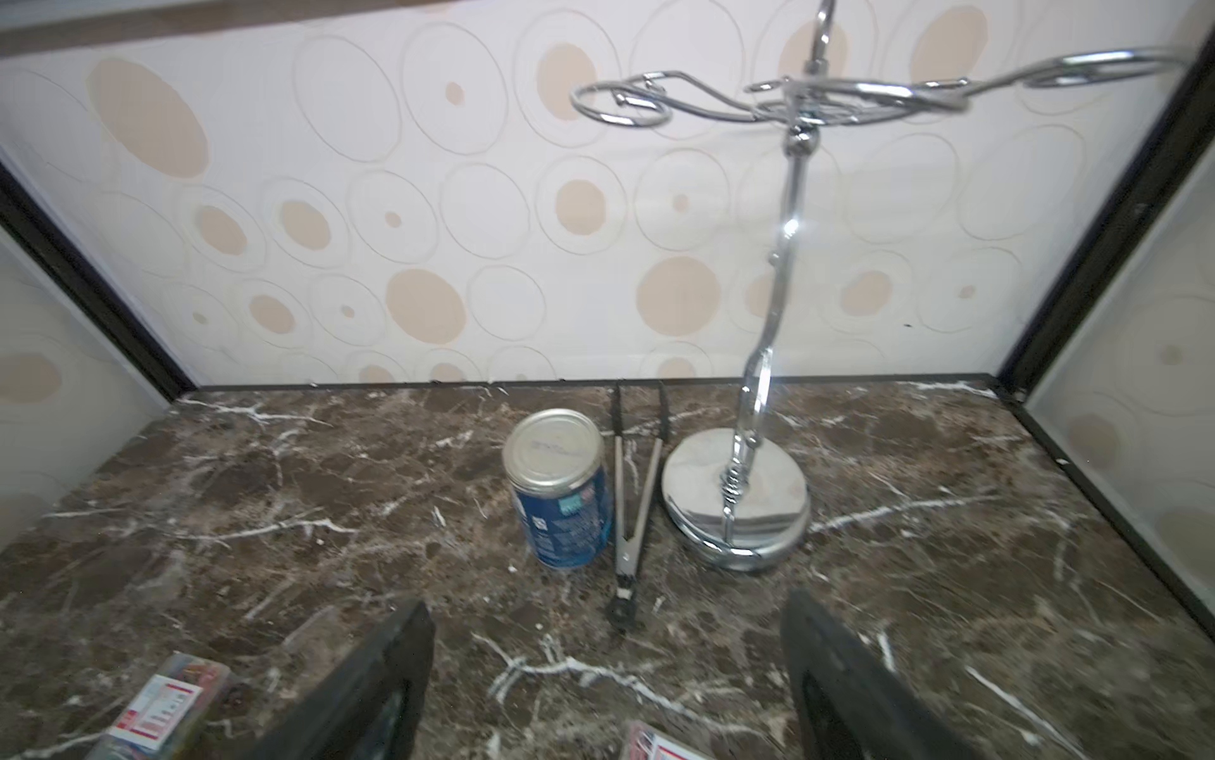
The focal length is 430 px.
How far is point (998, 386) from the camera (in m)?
0.525
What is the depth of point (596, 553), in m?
0.393
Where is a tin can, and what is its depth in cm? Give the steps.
Pixel: (554, 444)
Endpoints: (546, 410), (572, 568)
Span in the image = sqrt((572 - 546)**2 + (568 - 410)**2) = 160 px
True span ~ 13.5 cm
Distance = focal length * true span / span in the image = 430 * 13.5 / 160 = 36.3 cm
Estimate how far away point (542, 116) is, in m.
0.427
